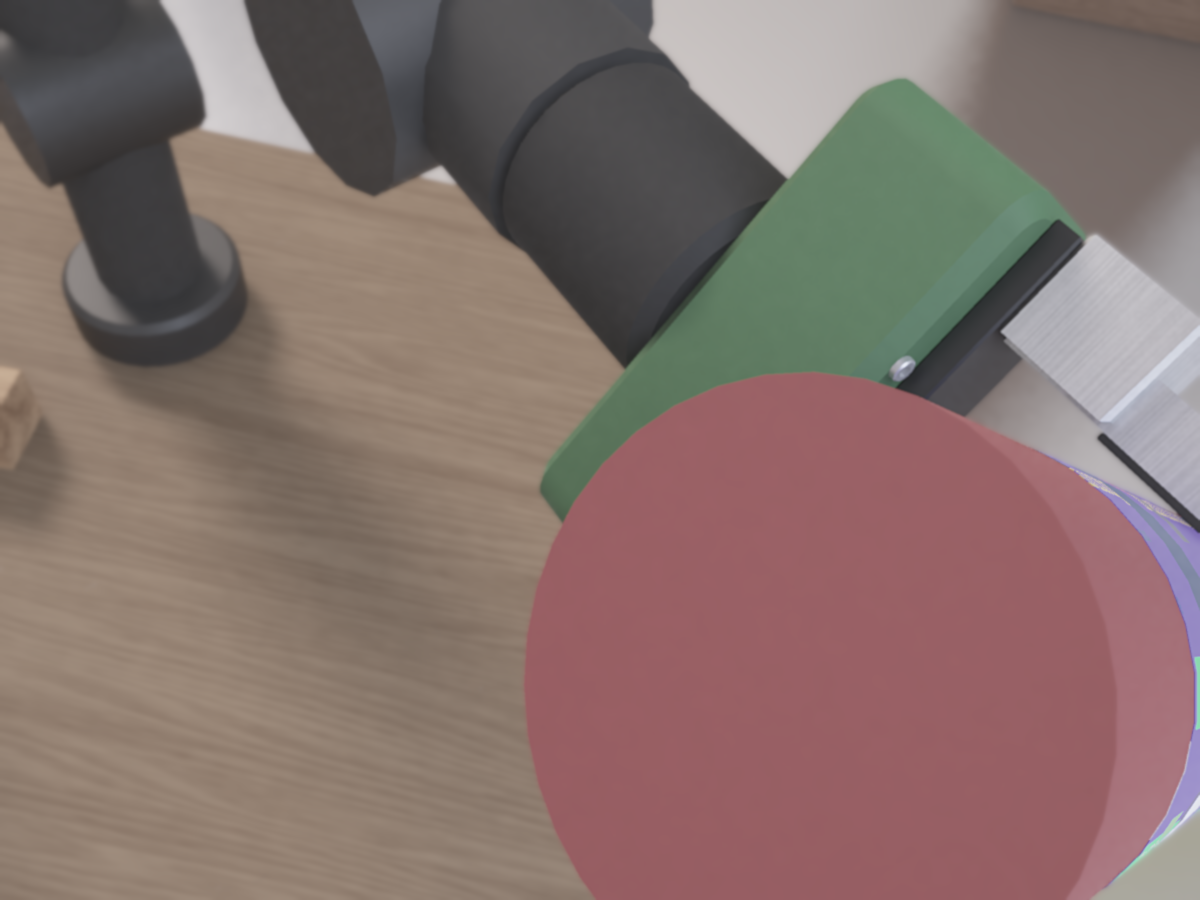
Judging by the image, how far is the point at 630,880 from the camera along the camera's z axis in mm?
120

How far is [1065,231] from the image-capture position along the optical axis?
206 mm

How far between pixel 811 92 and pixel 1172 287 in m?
0.67

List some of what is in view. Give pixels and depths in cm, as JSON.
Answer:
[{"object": "bottle", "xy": [859, 658], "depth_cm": 10.9}]

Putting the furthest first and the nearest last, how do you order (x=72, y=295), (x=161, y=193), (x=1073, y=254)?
(x=72, y=295), (x=161, y=193), (x=1073, y=254)

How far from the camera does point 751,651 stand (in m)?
0.12

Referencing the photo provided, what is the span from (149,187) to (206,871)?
1.074 feet

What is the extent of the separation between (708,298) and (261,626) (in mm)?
420

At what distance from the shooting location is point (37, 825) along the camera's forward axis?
0.53m

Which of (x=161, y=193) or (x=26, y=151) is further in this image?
(x=161, y=193)

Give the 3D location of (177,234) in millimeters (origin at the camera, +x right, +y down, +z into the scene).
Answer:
(-223, -114, 636)

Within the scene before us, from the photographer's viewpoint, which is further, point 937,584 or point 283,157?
point 283,157

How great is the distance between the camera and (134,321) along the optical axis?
0.65m

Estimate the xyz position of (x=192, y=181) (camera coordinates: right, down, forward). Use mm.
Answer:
(-257, -169, 762)

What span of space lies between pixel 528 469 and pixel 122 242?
9.44 inches

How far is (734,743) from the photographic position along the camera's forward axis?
0.378ft

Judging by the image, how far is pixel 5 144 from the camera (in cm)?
76.8

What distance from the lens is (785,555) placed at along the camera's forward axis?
115 mm
